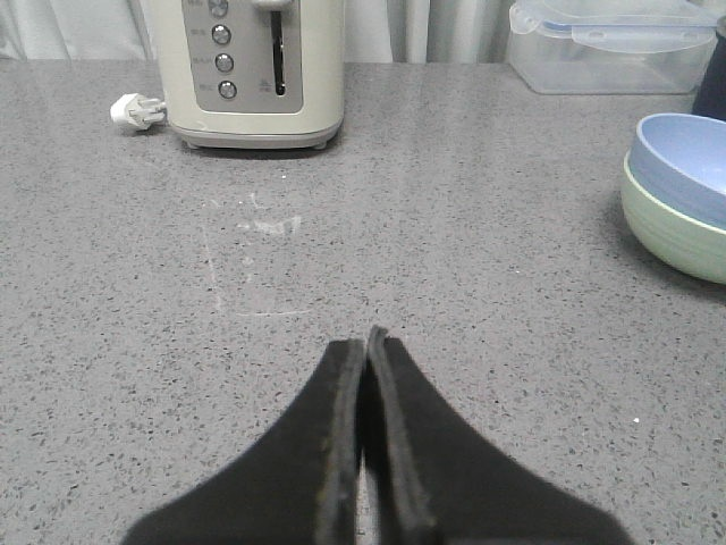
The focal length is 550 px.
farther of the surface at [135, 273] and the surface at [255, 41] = the surface at [255, 41]
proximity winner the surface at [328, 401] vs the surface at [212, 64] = the surface at [328, 401]
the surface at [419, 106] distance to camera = 58.0 cm
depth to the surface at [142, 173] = 45.1 cm
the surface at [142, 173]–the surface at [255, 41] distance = 14.1 cm
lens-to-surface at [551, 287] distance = 35.3 cm
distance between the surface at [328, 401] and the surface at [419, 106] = 52.2 cm
